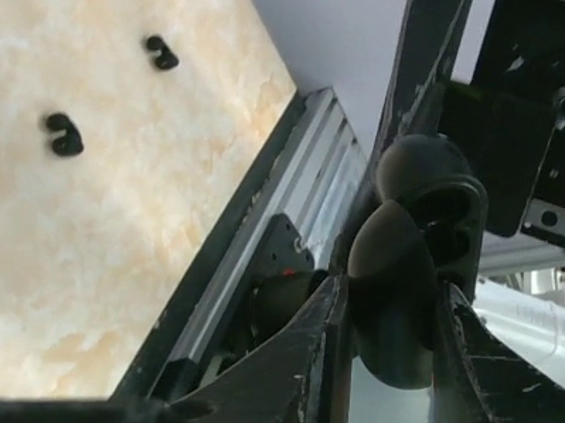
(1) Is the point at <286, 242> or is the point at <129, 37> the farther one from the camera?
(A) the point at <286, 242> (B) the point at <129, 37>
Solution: (A) the point at <286, 242>
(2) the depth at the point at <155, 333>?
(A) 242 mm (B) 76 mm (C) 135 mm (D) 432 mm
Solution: (D) 432 mm
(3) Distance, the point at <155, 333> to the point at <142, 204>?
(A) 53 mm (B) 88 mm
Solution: (B) 88 mm
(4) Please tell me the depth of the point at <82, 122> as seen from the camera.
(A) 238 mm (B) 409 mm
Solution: (B) 409 mm
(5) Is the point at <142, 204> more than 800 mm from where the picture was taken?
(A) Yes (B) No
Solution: (B) No
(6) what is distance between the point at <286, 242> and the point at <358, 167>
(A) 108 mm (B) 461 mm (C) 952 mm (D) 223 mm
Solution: (D) 223 mm
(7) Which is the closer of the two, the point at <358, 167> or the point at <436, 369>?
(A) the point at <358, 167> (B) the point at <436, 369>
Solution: (B) the point at <436, 369>
